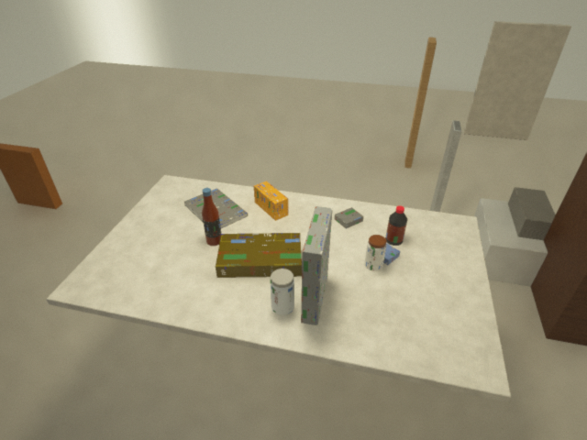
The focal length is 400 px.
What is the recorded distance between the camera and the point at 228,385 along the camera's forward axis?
2.040 m

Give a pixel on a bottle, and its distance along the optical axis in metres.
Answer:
[211, 219], 1.430 metres

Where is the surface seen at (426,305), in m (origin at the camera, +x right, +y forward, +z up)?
(0.420, 1.278, -0.272)

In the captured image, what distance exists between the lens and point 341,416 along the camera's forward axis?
6.282 feet

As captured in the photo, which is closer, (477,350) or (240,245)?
(477,350)

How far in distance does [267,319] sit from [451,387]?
1.790 ft

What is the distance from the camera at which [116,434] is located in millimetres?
1852

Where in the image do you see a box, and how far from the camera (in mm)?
(315, 265), 1066 mm

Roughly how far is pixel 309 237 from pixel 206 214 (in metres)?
0.483

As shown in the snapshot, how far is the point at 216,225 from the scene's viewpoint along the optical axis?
1459mm

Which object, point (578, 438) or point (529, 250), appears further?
point (529, 250)

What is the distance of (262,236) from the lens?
4.800 feet

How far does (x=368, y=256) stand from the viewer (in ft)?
4.499

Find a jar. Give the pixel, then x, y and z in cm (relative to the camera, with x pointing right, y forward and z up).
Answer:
(282,291), at (-3.4, 117.9, -21.1)

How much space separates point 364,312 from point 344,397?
940 mm

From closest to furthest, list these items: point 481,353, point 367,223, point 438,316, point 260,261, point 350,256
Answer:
1. point 481,353
2. point 438,316
3. point 260,261
4. point 350,256
5. point 367,223

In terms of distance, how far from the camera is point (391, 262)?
1431 millimetres

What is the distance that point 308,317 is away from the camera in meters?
1.202

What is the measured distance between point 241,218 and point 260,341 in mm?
597

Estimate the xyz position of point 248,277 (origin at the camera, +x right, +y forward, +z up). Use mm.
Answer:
(-155, 1376, -196)
